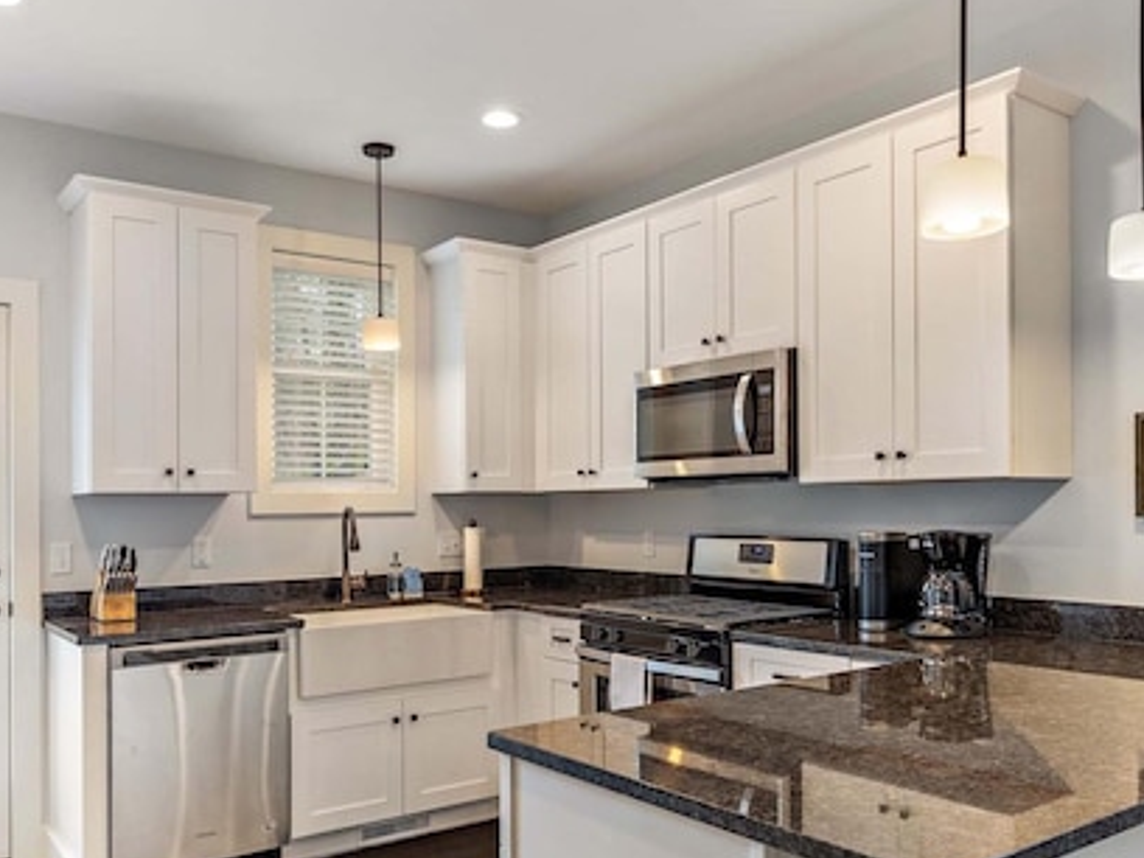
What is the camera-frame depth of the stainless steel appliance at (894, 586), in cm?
325.4
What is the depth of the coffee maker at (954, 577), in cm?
313.7
